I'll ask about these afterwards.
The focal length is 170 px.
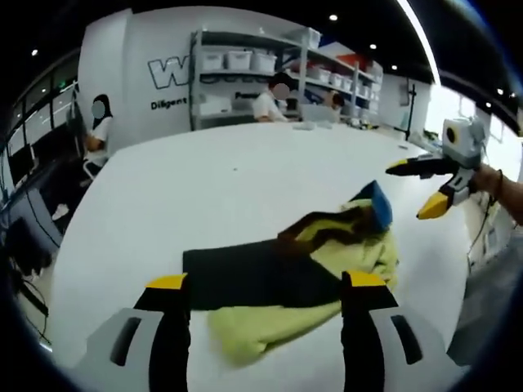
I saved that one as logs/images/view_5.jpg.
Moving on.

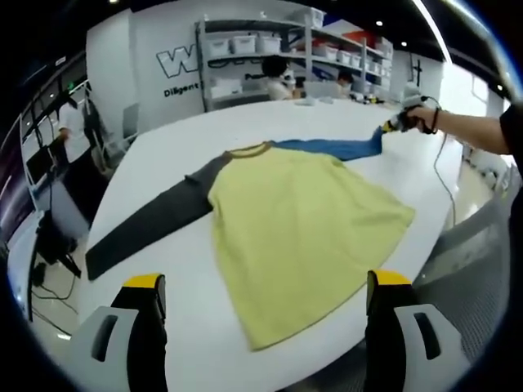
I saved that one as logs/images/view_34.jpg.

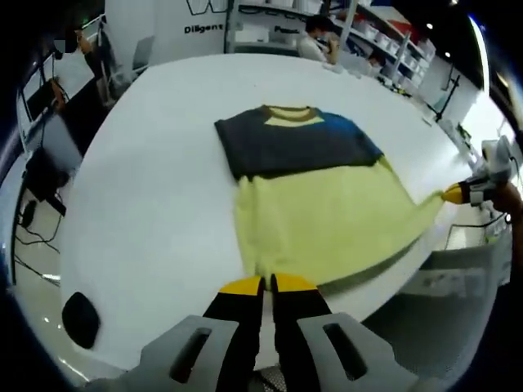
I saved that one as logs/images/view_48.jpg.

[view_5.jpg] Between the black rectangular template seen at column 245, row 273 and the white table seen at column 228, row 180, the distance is 250 millimetres.
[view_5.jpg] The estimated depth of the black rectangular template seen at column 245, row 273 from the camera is 191 millimetres.
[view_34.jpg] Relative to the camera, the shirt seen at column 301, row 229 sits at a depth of 261 millimetres.
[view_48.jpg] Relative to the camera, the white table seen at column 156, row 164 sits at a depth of 246 millimetres.
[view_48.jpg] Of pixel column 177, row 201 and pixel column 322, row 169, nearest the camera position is pixel column 177, row 201.
